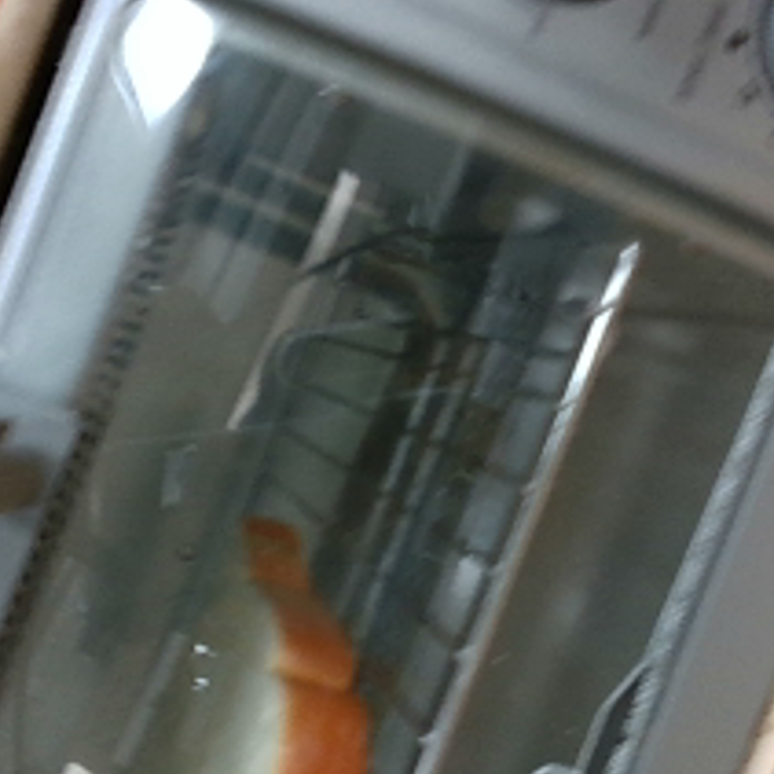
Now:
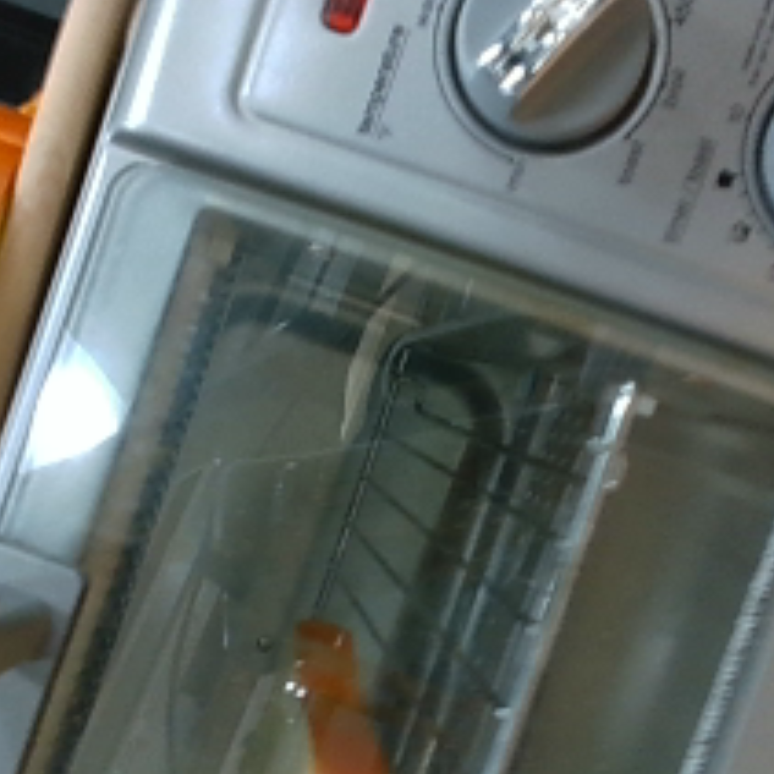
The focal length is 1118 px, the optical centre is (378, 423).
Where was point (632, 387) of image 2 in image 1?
[636, 247]
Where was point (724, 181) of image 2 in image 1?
[733, 44]
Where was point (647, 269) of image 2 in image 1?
[657, 128]
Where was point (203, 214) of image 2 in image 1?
[216, 53]
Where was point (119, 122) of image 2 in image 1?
out of view
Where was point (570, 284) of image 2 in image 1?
[582, 139]
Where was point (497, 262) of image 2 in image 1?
[512, 113]
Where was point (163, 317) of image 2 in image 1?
[166, 156]
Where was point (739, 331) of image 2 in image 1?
[738, 196]
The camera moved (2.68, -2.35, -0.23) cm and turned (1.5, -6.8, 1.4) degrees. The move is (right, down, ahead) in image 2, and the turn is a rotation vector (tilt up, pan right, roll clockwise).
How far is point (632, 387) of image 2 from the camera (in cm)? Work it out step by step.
Match in image 1: (636, 247)
Lens distortion: small
Corrected for the turn = (636, 247) rotated by (-1.5, 6.8, -1.4) degrees = (775, 263)
Disparity in x = 775 - 632 = 143 px
Pixels from centre = 775 - 378 = 397 px
Depth = (focal length * move right - pixels from centre * move ahead) / disparity = (1118 * 2.68 - 397 * (-0.23)) / 143 = (2996.24 - (-91.31)) / 143 = 3087.55 / 143 = 21.6 cm
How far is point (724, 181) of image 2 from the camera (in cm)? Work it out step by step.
Match in image 1: (733, 44)
Lens distortion: small
Corrected for the turn = (733, 44) rotated by (-1.5, 6.8, -1.4) degrees = (872, 49)
Disparity in x = 872 - 724 = 148 px
Pixels from centre = 872 - 378 = 494 px
Depth = (focal length * move right - pixels from centre * move ahead) / disparity = (1118 * 2.68 - 494 * (-0.23)) / 148 = (2996.24 - (-113.62)) / 148 = 3109.86 / 148 = 21.0 cm
